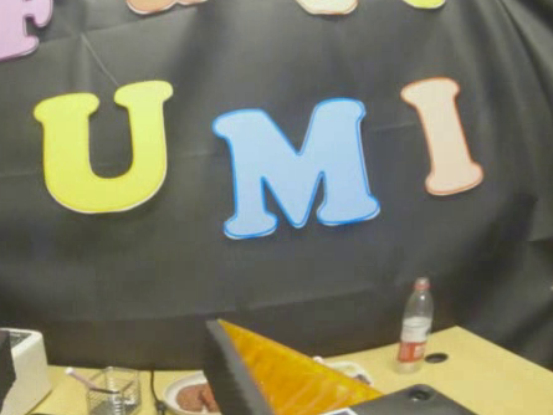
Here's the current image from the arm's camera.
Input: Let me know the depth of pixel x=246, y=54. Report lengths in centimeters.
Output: 96.6 cm, roughly.
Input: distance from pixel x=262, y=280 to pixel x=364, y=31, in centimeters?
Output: Roughly 79.8 cm.
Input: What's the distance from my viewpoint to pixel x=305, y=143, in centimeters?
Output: 97.6 cm or so.
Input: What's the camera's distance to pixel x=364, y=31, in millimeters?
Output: Estimated at 1034 mm.
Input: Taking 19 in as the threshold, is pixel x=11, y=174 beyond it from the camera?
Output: Yes
